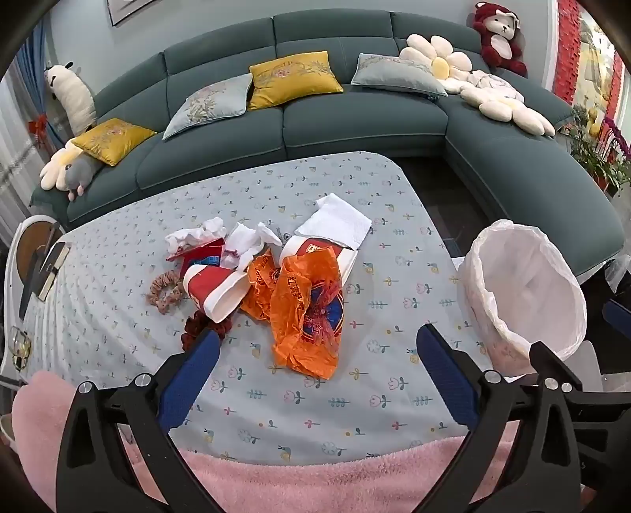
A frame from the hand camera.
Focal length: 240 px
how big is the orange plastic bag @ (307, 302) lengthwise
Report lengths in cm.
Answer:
14.1 centimeters
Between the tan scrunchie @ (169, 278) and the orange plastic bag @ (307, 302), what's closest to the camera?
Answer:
the orange plastic bag
